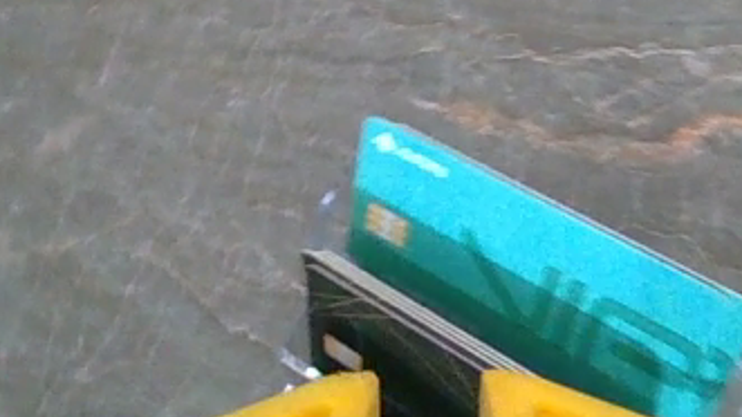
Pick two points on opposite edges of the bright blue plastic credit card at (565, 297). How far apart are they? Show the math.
Actual size ≈ 8.9 cm
Edge pixels: (355, 191), (727, 379)
Size in the image = sqrt((727 - 355)^2 + (379 - 191)^2) = 417 px
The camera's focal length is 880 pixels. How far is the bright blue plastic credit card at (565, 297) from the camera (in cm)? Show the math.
Depth = focal length * actual size / size in the image = 880 * 8.9 / 417 = 18.8 cm
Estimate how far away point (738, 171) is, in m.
0.289
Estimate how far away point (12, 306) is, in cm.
31.6
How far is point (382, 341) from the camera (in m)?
0.199
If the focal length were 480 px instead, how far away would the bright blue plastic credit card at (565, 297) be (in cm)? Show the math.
Depth = focal length * actual size / size in the image = 480 * 8.9 / 417 = 10.2 cm
